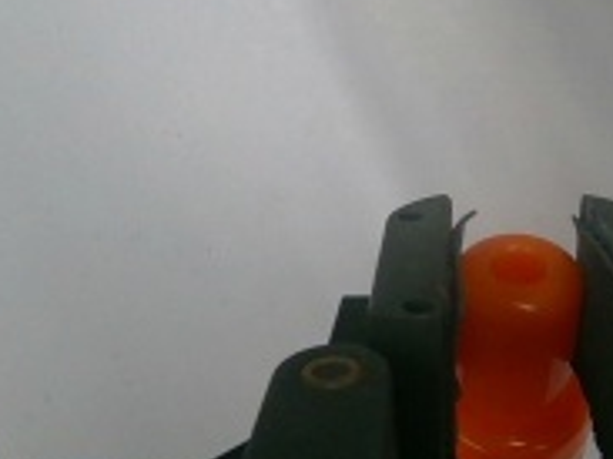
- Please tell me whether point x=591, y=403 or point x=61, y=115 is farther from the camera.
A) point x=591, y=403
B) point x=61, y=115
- B
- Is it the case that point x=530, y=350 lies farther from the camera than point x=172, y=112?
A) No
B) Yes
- A
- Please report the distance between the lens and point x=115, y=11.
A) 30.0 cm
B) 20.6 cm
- B
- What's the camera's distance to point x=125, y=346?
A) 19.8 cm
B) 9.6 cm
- A
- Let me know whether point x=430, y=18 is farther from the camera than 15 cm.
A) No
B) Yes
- B
